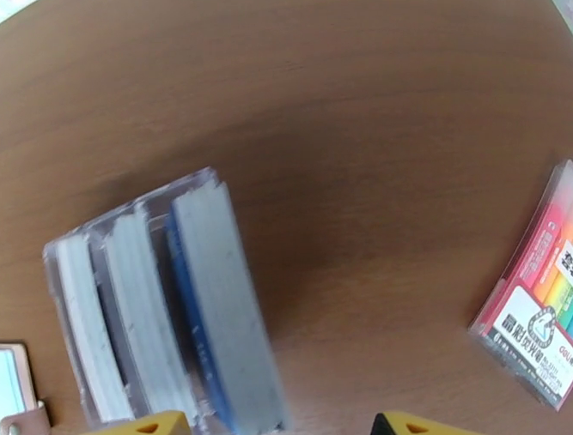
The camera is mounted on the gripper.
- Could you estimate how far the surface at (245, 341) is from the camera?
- 4.6 inches.
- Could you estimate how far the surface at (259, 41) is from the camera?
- 8.6 inches.
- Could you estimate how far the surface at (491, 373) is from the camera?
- 7.0 inches.
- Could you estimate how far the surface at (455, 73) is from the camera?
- 8.4 inches.
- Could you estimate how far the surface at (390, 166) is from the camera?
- 7.9 inches.
